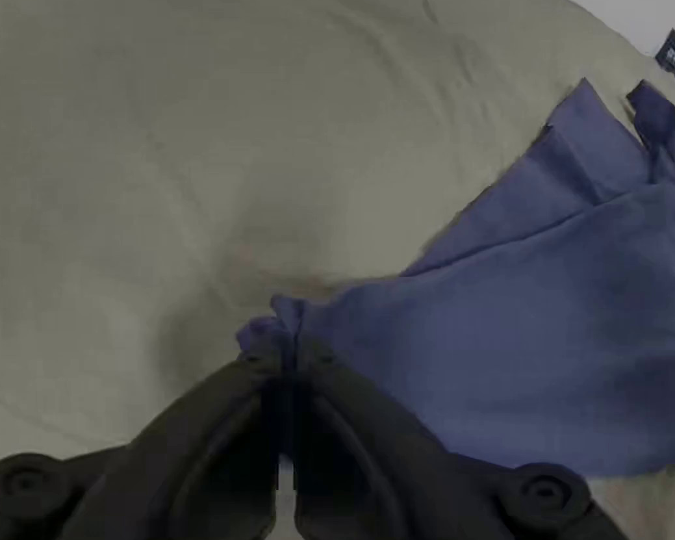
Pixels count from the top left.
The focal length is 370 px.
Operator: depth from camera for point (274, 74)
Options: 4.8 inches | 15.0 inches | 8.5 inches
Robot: 8.5 inches
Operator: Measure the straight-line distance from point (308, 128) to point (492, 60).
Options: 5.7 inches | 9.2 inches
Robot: 9.2 inches
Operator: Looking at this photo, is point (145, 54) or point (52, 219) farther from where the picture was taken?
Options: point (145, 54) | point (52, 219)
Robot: point (145, 54)
